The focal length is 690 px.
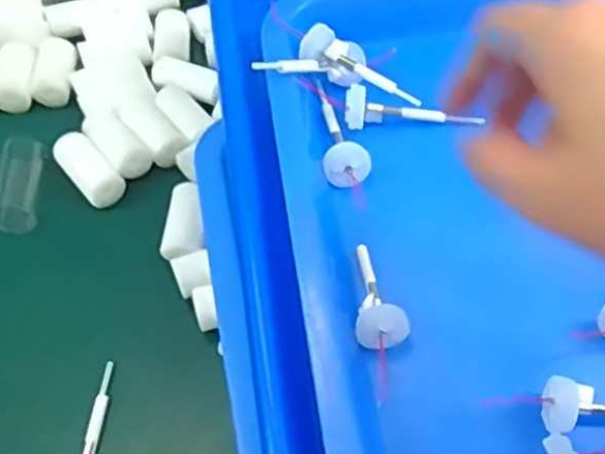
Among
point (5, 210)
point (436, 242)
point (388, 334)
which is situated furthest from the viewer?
point (5, 210)

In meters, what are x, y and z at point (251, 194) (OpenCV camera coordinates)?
(-0.020, -0.013, 0.306)

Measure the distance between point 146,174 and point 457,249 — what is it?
183mm

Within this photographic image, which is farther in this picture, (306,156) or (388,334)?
(306,156)

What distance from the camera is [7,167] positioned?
1.309ft

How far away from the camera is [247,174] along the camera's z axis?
31.2cm

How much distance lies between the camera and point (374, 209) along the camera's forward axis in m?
0.317

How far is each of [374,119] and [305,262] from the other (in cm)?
9.4

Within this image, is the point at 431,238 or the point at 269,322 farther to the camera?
the point at 431,238

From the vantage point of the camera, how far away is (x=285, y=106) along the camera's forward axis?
1.067 ft

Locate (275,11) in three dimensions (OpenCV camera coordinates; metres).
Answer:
(-0.011, -0.103, 0.352)

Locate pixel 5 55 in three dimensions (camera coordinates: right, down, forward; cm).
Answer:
(-16.8, -9.8, 45.3)

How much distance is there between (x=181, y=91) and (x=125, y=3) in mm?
87

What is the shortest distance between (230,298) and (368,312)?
5.8 centimetres

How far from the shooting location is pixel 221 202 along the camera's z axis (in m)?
0.316

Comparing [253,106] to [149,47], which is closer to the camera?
[253,106]

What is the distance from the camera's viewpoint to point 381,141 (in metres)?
0.336

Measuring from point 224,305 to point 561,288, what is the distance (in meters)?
0.148

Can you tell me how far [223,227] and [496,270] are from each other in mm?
123

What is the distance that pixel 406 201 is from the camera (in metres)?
0.323

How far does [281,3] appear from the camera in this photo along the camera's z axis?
35.6 centimetres

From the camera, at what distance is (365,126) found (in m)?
0.338

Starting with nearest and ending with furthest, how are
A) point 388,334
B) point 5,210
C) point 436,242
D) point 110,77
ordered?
point 388,334 → point 436,242 → point 5,210 → point 110,77
